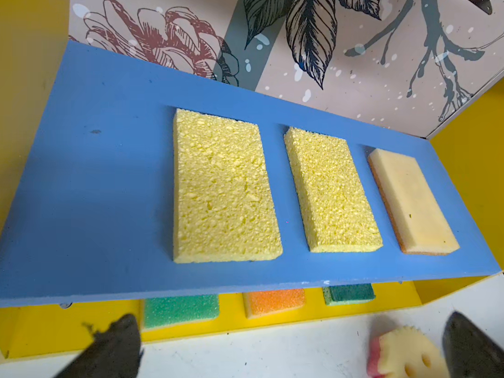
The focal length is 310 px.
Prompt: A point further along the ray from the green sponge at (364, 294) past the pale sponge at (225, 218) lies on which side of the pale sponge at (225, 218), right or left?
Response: left

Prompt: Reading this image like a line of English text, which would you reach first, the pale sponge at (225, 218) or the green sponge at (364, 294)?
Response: the pale sponge

